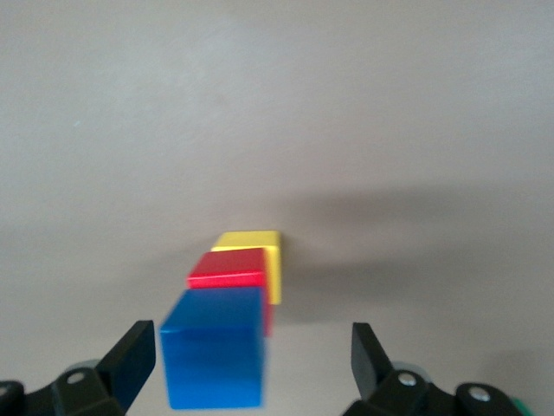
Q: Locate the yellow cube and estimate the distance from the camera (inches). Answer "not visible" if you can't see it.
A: (252,243), 10.6 inches
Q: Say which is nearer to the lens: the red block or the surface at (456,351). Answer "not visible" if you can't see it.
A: red block
